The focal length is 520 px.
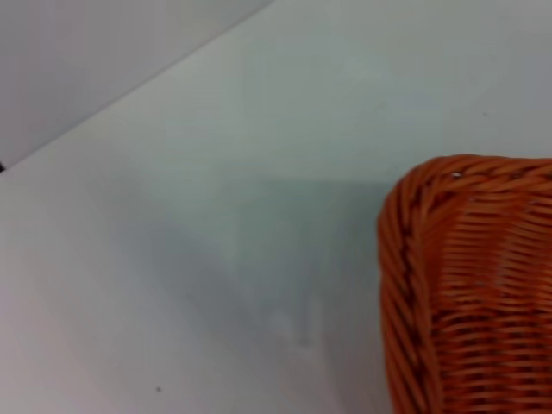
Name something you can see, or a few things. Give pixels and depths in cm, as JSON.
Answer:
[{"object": "basket", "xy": [470, 285], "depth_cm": 27.1}]

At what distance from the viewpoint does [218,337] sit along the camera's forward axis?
0.849 feet

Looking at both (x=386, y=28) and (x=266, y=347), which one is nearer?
(x=266, y=347)

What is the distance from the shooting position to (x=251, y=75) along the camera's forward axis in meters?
0.333

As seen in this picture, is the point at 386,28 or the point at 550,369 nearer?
the point at 550,369

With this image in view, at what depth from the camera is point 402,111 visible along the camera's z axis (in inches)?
12.76

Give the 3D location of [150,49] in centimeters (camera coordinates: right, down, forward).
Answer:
(-6.9, -9.2, 30.4)

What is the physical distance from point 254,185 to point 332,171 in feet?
0.152

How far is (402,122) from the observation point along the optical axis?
32.0 centimetres

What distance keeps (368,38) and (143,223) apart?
0.630 feet

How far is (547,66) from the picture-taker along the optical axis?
1.141 feet

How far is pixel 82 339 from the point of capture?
0.256 metres

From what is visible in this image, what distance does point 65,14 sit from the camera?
0.783ft

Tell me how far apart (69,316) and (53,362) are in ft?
0.073

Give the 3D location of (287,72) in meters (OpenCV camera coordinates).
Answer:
(0.011, -0.087, 0.335)

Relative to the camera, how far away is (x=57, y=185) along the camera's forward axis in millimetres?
293

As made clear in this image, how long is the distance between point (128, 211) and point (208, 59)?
11.6 cm
